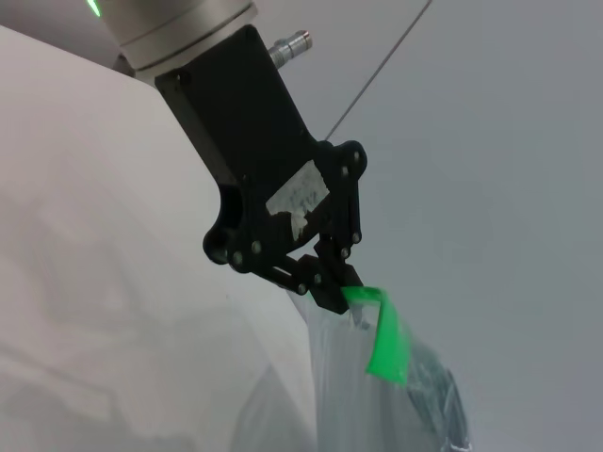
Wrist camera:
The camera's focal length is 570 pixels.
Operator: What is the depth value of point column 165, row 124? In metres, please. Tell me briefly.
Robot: The camera depth at point column 165, row 124 is 0.661 m.
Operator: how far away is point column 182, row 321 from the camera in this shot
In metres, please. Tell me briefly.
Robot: Point column 182, row 321 sits 0.429 m from the camera.
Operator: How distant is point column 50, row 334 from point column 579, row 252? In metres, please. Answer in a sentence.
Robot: The Euclidean distance from point column 579, row 252 to point column 50, row 334 measures 0.357 m.
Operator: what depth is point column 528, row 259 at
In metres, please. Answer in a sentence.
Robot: The z-distance from the camera to point column 528, row 259 is 0.434 m.
